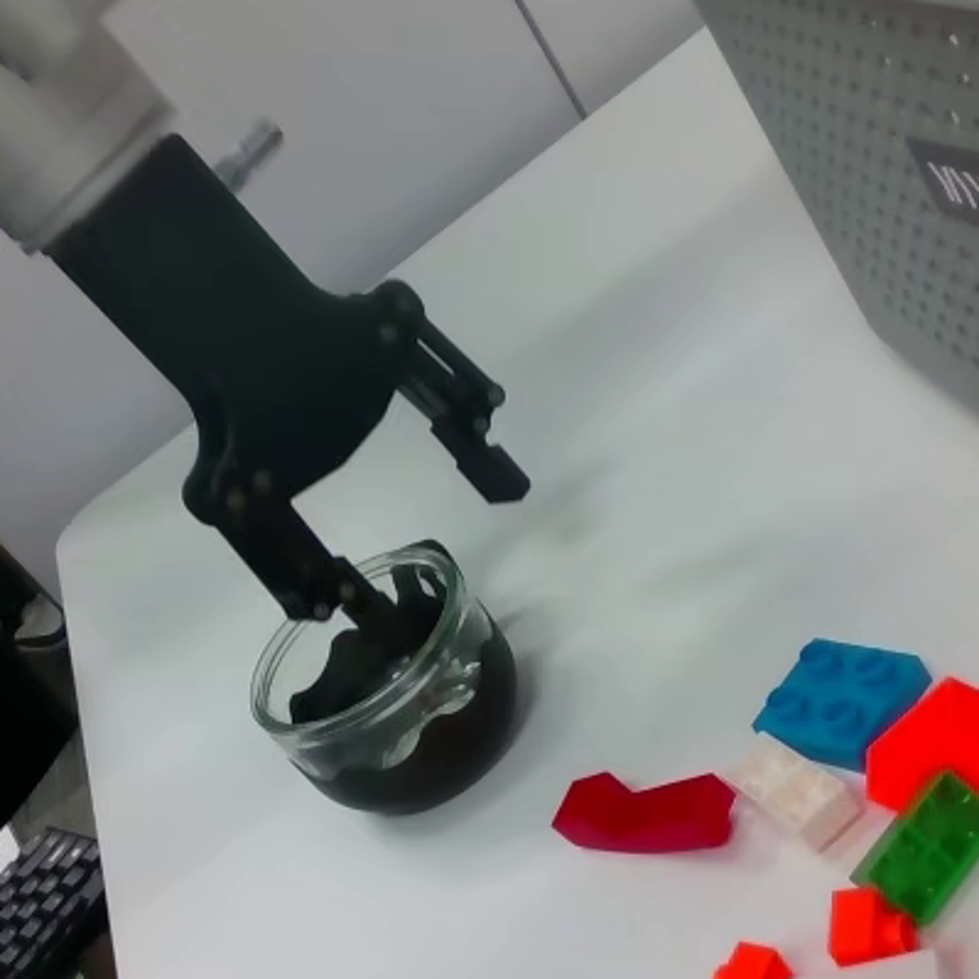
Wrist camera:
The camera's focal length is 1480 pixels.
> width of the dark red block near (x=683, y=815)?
0.6 inches
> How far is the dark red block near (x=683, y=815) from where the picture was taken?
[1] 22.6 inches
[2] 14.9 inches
2
